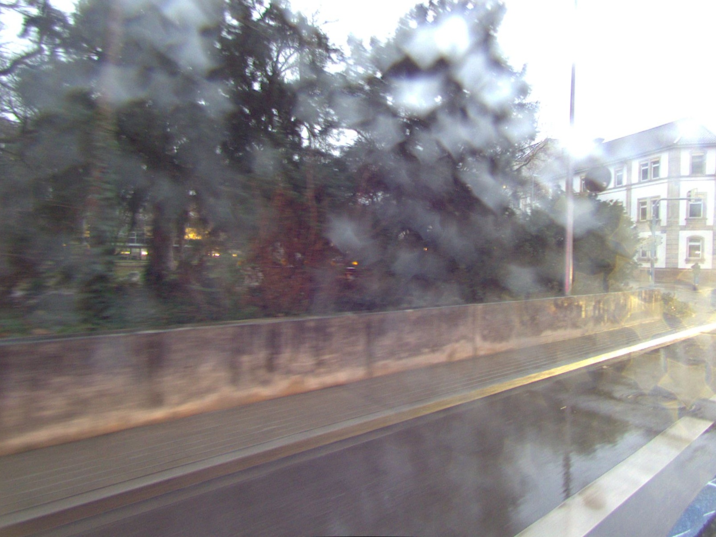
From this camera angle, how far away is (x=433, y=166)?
8.05 metres

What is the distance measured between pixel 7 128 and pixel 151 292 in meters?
5.29

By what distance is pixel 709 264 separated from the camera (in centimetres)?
3971

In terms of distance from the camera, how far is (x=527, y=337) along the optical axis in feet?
25.0

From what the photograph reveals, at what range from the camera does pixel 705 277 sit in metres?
39.8

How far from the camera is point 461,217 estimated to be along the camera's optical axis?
9.39 meters

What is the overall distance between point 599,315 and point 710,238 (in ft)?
133

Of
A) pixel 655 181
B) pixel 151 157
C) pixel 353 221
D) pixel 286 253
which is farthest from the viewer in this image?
pixel 655 181

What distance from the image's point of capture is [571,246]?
1005 centimetres

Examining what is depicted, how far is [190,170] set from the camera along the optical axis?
30.5ft

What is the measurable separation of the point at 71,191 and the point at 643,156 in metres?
50.4

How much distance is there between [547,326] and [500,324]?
1.52m

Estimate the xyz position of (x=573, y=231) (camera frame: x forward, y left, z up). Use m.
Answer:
(12.21, -5.98, 1.00)

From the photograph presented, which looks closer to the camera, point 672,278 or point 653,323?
point 653,323

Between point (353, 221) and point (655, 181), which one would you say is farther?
point (655, 181)

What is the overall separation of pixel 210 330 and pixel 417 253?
4.53m

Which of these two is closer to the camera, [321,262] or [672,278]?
[321,262]

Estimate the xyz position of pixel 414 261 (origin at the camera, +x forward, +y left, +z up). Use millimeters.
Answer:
(9254, -1188, 150)

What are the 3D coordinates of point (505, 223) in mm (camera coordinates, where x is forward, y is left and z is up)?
(10134, -3377, 994)

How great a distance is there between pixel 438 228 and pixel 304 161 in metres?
3.12

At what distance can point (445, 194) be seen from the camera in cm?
838

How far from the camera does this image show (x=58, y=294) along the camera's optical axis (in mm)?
8697

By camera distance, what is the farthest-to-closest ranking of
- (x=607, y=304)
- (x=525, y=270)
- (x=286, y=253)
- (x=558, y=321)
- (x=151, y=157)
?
1. (x=525, y=270)
2. (x=151, y=157)
3. (x=607, y=304)
4. (x=558, y=321)
5. (x=286, y=253)
